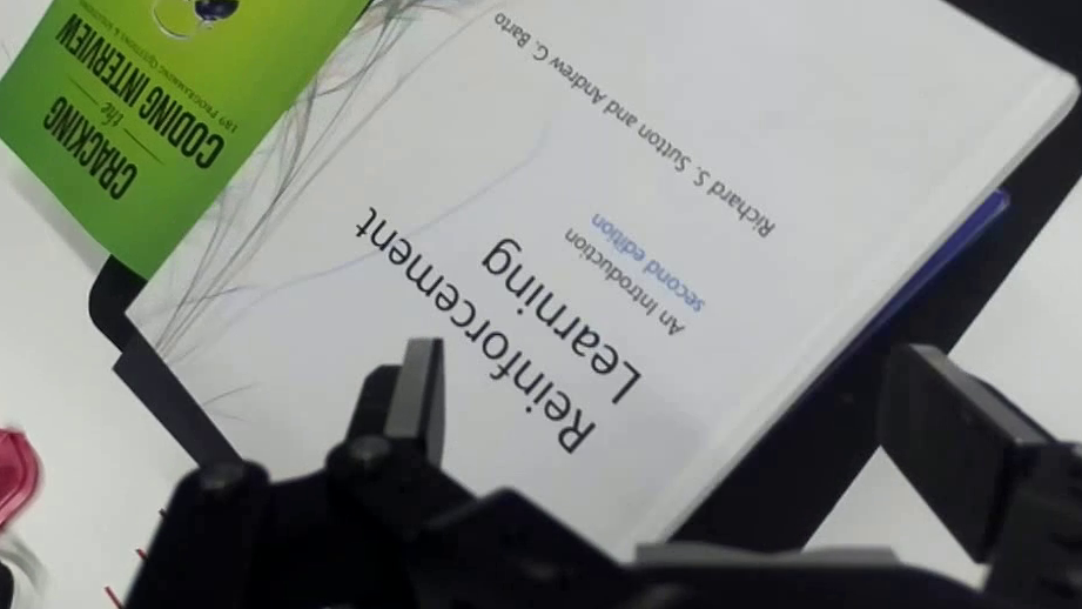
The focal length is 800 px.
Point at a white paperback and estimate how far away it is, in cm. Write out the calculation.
Position in the image: (652, 127)
Endpoints: (358, 25), (805, 385)
Span in the image = √((805 − 358)² + (385 − 25)²) = 574 px
Actual span ≈ 18.3 cm
Distance = focal length × actual span ÷ span in the image = 800 × 18.3 ÷ 574 = 25.5 cm
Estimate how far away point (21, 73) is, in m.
0.45
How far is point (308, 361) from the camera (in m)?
0.26
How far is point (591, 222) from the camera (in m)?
0.24
